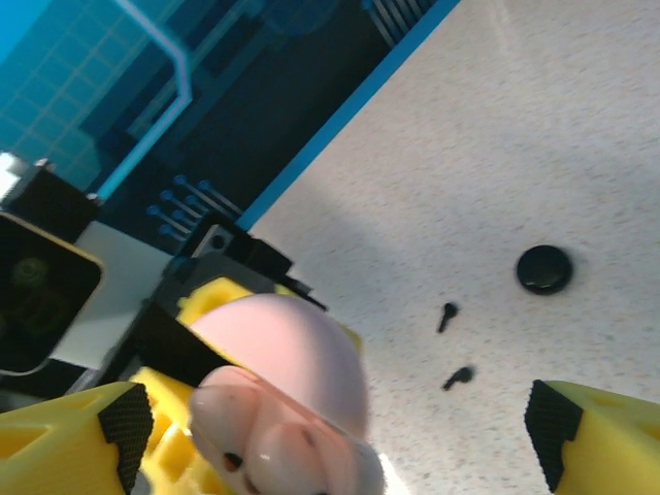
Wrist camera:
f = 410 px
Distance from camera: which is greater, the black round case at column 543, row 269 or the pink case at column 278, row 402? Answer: The black round case
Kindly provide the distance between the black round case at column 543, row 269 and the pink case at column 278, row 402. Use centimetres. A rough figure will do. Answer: 34cm
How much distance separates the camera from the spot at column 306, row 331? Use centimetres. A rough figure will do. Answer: 10cm
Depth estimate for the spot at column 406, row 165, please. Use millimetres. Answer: 568mm
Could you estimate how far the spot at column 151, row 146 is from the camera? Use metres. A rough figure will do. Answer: 0.66m
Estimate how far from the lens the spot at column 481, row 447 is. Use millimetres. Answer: 339mm
